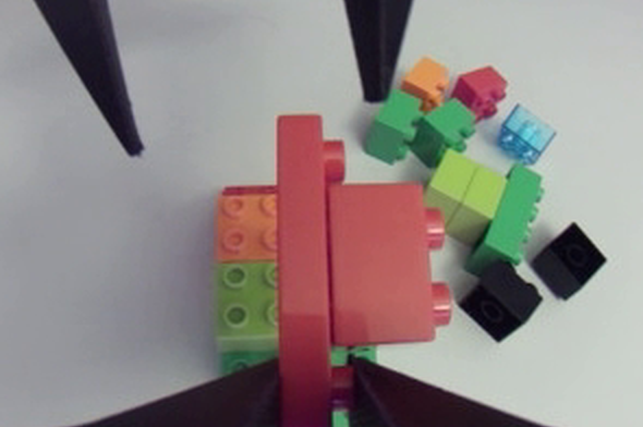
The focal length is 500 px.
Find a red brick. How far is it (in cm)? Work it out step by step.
Location: (382, 264)
Opposite edges: (384, 184), (389, 343)
Span in pixels = √((389 - 384)² + (343 - 184)²) = 159 px
Real span ≈ 3.8 cm
Depth = focal length · real span / span in pixels = 500 · 3.8 / 159 = 11.9 cm
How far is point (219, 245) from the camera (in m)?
0.193
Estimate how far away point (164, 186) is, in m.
0.270
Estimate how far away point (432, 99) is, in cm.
29.5
